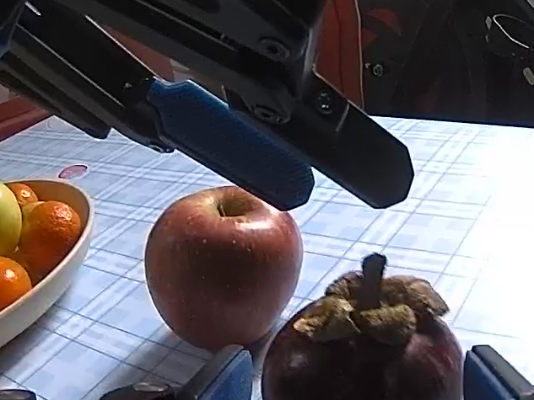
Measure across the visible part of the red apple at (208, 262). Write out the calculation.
Actual size ≈ 6.0 cm
Edges: (150, 232), (286, 303)
Apparent size = √((286 − 150)² + (303 − 232)²) = 153 px
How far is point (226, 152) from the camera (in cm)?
18.1
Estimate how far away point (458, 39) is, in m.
1.11
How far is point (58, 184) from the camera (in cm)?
35.8
